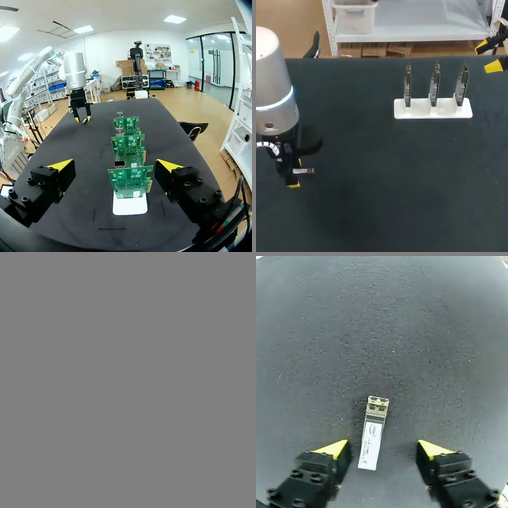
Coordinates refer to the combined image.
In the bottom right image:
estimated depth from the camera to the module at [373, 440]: 94mm.
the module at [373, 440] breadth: 13mm.
